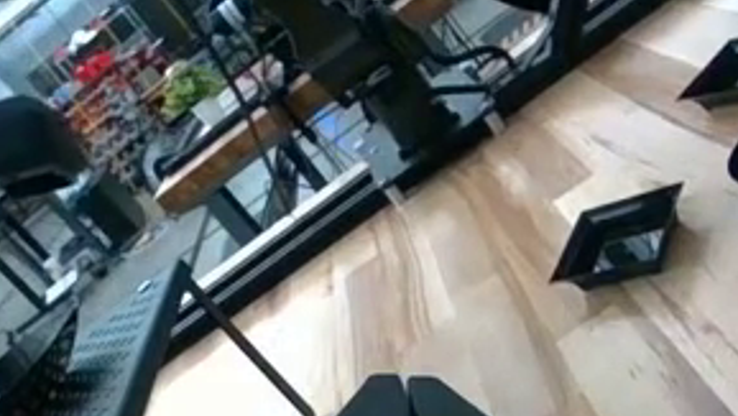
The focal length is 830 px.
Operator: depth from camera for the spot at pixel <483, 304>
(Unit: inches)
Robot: It's roughly 21.0 in from the lens.
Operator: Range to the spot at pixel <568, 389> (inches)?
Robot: Depth: 15.6 in.
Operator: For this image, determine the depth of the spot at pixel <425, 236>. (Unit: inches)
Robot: Roughly 28.2 in from the viewpoint.
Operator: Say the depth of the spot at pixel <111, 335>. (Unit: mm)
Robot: Somewhere near 465 mm.
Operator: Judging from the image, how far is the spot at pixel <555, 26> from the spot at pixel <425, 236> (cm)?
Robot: Close to 26.4 cm.
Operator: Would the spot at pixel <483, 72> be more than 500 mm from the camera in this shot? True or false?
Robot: True
